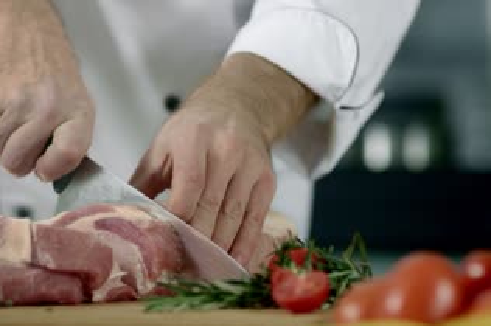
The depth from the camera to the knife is 1.6 meters.
